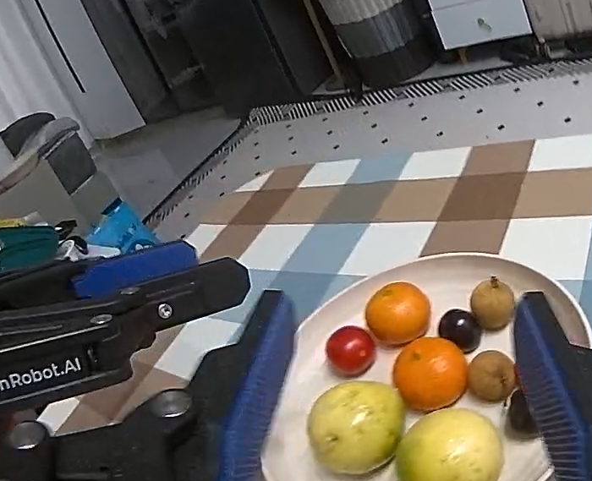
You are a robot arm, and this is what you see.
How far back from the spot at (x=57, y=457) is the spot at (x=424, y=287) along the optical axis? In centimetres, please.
~26.8 cm
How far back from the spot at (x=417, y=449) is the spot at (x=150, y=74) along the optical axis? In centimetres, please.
~273.9 cm
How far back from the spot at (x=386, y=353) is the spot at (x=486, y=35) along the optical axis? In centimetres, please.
~135.9 cm
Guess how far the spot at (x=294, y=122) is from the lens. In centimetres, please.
~221.8 cm
